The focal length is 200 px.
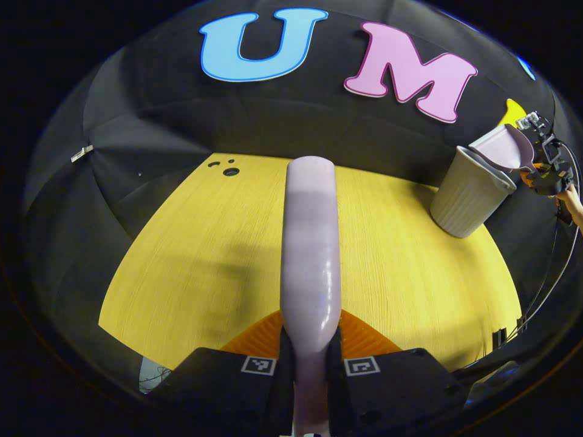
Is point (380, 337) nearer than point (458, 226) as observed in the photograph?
Yes

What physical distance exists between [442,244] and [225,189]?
61.7 centimetres

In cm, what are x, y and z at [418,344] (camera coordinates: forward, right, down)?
(21.7, 21.8, 25.4)

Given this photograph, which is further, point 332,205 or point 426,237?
point 426,237

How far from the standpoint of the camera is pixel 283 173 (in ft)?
1.877

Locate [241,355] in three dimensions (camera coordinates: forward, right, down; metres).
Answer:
(0.069, -0.026, 0.074)

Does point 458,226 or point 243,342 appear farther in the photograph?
point 458,226

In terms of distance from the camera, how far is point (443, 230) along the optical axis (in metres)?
0.444

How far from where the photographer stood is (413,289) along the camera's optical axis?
308 millimetres

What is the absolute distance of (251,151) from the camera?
605mm

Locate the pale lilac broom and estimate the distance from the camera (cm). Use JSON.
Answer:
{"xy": [309, 243], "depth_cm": 12.1}

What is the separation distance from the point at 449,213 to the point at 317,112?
486 mm

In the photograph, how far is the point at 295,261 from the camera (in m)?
0.116

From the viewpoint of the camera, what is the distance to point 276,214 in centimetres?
44.8

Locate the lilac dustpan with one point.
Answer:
[506, 149]

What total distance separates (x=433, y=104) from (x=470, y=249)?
479 millimetres

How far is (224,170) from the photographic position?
57.2 centimetres

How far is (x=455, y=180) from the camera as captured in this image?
1.211 ft

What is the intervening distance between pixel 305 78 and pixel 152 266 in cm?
58.9

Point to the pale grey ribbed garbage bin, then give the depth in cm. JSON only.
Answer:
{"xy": [469, 191], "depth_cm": 33.0}

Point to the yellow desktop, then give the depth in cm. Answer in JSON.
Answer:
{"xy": [200, 267], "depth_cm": 33.0}
